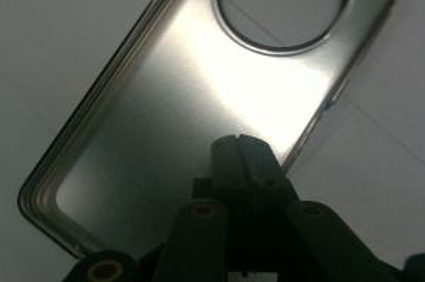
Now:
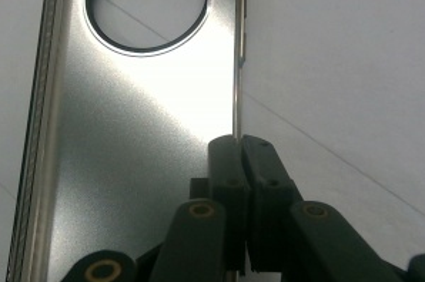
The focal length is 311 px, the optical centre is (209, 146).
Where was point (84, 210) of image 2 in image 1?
hidden
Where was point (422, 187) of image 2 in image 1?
out of view
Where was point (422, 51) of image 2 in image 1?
out of view
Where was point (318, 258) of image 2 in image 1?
on the gripper
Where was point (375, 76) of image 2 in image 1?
out of view
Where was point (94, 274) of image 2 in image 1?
on the gripper
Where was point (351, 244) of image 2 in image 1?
on the gripper
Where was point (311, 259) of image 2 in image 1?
on the gripper
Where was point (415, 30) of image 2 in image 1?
out of view
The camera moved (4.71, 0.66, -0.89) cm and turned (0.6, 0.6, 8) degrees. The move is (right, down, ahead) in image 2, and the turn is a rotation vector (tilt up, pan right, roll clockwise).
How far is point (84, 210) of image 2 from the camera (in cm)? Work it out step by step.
Match in image 1: hidden, so can't triangulate
Estimated depth ≈ 9.9 cm
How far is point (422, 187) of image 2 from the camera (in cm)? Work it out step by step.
Match in image 1: out of view, so can't triangulate
Estimated depth ≈ 11.1 cm
